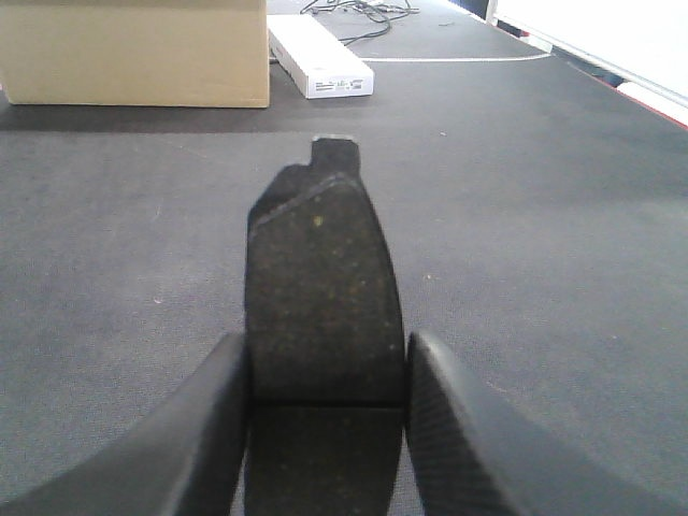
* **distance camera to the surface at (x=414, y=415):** 115 mm
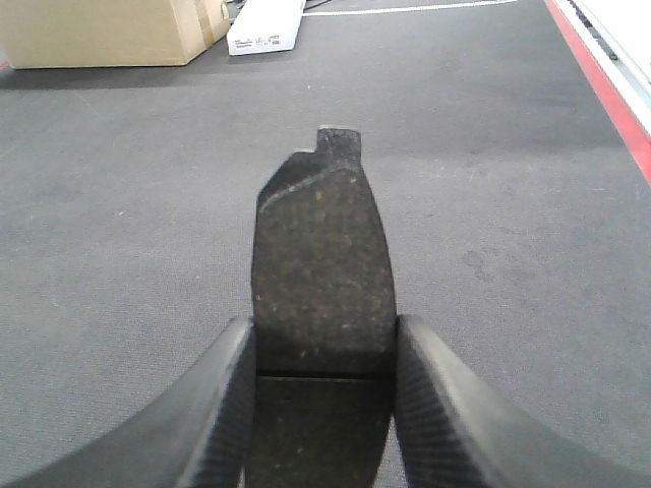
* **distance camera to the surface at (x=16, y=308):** 496 mm
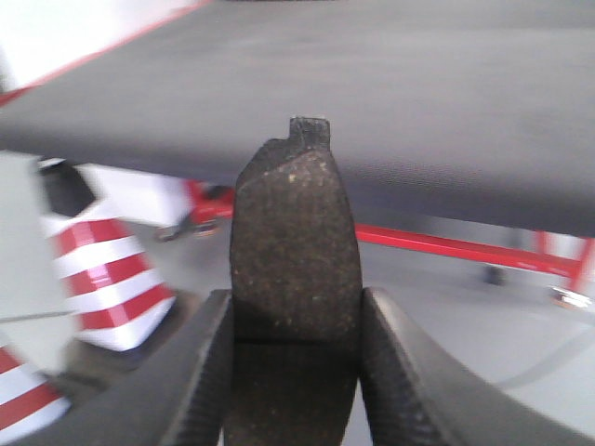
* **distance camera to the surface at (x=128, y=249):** 1259 mm
